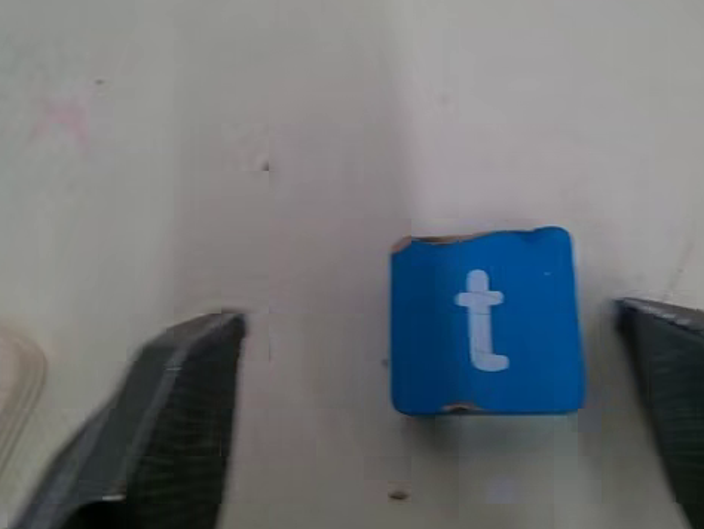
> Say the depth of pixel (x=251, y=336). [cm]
11.4 cm
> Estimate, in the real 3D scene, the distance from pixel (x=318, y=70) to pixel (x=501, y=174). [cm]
4.8 cm
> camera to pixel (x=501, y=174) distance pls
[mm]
117 mm
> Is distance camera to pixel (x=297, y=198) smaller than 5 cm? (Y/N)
N
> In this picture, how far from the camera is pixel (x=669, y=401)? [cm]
8.2 cm
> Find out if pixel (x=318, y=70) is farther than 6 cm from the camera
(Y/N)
Y
